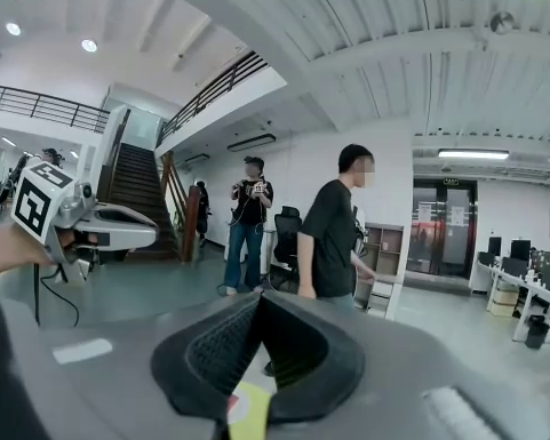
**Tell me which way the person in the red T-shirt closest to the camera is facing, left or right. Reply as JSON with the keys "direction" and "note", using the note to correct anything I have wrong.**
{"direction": "right", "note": "The T-shirt of the person closest to the camera is dark, not red."}

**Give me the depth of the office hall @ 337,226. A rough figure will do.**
90 cm

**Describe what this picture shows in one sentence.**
A wide-angle view from a gripper shows a bright office hall with people standing around, a staircase, desks along the right, and another gripper device with a black-and-white marker on the left.

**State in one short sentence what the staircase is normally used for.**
It is used for walking up and down between floors.

